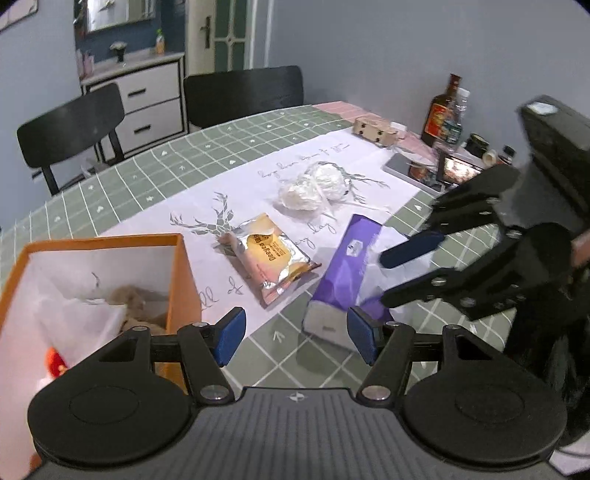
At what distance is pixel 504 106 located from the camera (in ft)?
1.740

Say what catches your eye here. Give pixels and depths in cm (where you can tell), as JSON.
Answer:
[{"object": "red-orange toy", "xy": [55, 363]}, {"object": "orange-yellow snack packet", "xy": [271, 255], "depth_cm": 35.1}, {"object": "small cardboard box", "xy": [374, 129], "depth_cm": 65.6}, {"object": "brown plush", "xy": [134, 302], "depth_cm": 25.5}, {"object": "purple pack", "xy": [347, 268], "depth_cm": 27.0}, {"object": "orange box", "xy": [180, 281], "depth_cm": 21.7}]

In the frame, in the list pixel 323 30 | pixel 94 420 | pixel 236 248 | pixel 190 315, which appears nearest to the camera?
pixel 94 420

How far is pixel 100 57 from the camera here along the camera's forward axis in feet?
4.337

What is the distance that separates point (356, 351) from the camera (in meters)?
0.294

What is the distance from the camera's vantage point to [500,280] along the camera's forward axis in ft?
0.419

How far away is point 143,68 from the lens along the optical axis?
53.89 inches

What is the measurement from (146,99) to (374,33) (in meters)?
1.567

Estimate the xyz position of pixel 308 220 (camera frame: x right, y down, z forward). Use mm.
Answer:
(19, -40, 438)

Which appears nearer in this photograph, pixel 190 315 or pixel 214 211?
pixel 190 315

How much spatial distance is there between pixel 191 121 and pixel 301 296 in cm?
63.9

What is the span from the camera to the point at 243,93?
2.339 ft

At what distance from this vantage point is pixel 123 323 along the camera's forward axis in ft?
0.731

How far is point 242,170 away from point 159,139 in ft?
5.593

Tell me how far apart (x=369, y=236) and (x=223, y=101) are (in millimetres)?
628

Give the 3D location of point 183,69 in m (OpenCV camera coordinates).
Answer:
(-0.800, -1.254, 1.569)

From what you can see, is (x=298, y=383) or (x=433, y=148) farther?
(x=433, y=148)

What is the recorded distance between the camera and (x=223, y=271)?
354mm
